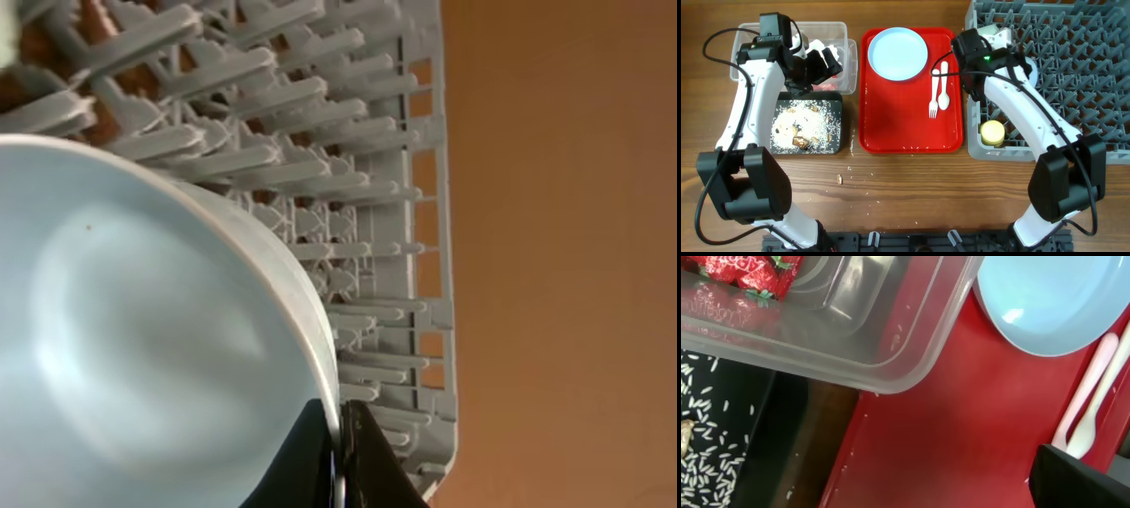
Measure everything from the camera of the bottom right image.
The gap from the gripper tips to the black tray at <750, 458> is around 0.16 meters.
